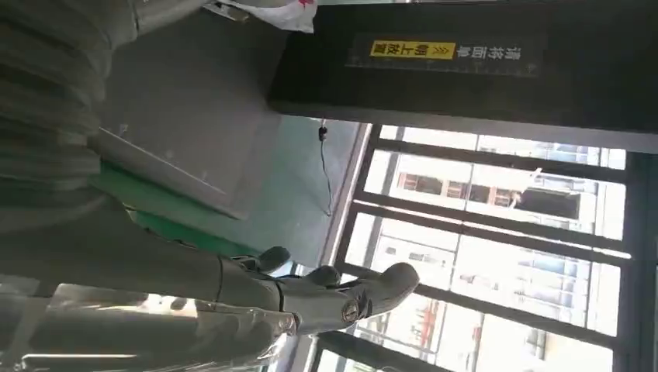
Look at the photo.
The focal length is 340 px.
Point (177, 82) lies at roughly 294 mm from the camera.
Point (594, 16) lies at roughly 332 mm from the camera.
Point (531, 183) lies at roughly 2936 mm from the camera.
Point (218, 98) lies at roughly 344 mm from the camera.
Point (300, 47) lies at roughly 430 mm from the camera.
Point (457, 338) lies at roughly 2407 mm from the camera.
